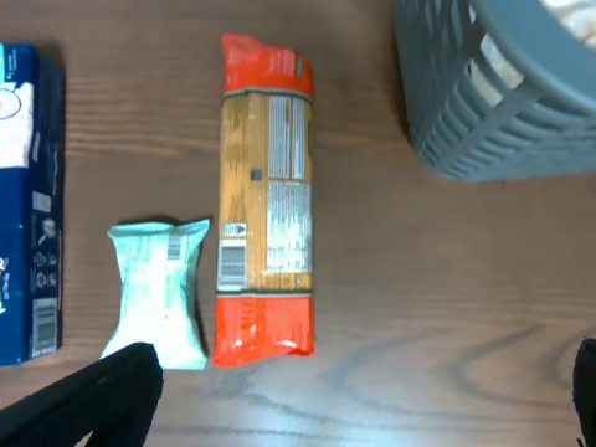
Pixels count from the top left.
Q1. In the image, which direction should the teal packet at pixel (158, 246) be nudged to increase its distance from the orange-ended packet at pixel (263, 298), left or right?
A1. left

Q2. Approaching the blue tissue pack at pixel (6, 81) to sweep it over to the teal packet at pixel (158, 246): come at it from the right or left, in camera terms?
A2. left

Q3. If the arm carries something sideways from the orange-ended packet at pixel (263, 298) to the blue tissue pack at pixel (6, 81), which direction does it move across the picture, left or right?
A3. left

